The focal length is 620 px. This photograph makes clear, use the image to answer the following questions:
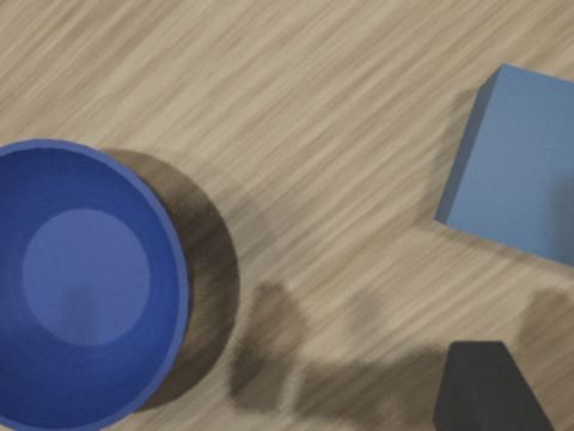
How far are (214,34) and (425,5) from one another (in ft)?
0.25

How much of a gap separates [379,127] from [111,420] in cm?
13.7

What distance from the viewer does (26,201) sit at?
23.1 cm

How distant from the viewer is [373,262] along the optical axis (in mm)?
224

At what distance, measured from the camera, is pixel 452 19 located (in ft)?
0.71

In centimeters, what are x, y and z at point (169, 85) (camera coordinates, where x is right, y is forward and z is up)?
(-4.5, 23.3, 4.9)

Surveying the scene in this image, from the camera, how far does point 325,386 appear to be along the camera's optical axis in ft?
0.75

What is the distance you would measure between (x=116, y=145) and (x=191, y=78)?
0.04 m

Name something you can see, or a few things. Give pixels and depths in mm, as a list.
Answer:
- bowl [53,285]: 239 mm
- block [551,172]: 175 mm

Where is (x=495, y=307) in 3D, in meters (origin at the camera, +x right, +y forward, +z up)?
(0.073, 0.218, -0.032)

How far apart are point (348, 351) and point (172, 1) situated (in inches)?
5.75

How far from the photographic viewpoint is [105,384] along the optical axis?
0.22 meters

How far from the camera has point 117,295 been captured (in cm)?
23.5

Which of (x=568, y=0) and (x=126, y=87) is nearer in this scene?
(x=568, y=0)

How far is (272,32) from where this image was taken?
0.23 meters

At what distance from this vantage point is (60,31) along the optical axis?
23.8cm

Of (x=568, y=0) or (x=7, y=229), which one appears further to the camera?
(x=7, y=229)
